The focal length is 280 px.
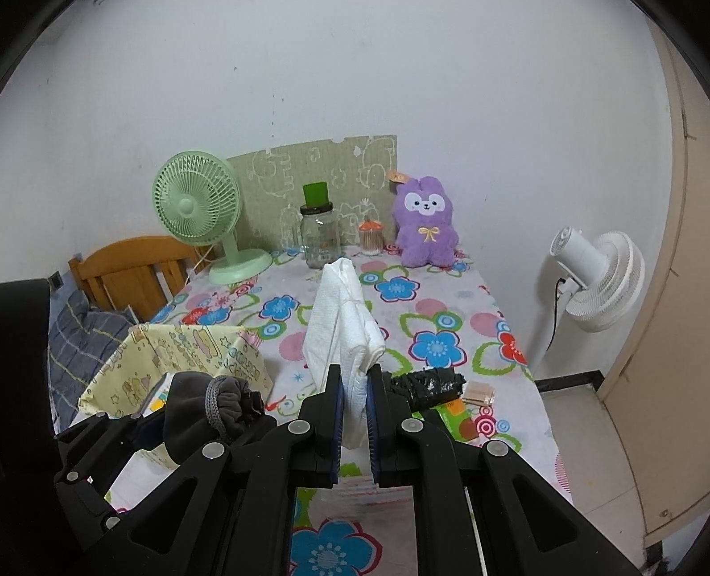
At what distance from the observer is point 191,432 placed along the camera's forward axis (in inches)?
4.41

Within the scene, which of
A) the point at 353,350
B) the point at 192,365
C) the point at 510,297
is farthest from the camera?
the point at 510,297

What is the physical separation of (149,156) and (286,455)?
96.5cm

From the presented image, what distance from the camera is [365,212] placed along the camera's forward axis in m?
0.694

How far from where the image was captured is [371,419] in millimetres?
85

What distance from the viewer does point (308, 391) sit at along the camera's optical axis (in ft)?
1.056

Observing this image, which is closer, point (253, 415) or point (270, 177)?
point (253, 415)

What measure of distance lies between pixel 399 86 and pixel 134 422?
0.732m

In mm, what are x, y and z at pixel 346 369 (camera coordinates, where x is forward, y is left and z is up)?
(115, 4, -35)

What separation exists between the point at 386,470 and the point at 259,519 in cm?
3.7

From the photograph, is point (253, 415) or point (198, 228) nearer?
point (253, 415)

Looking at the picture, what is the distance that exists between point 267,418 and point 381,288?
405 millimetres

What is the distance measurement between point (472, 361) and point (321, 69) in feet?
2.285

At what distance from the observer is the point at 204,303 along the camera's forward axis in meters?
0.543

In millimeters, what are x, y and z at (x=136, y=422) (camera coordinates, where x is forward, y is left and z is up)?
(100, 119, -71)

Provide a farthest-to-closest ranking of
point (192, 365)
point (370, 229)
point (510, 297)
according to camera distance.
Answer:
point (510, 297) > point (370, 229) > point (192, 365)

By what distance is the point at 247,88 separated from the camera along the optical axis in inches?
20.99

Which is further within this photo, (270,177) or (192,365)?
(270,177)

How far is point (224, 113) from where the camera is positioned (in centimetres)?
56.8

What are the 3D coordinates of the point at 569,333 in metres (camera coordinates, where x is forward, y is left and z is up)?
(0.838, -0.856, -0.166)

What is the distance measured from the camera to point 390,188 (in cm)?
65.7

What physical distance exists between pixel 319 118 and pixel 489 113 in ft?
1.384

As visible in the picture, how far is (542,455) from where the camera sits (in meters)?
0.199
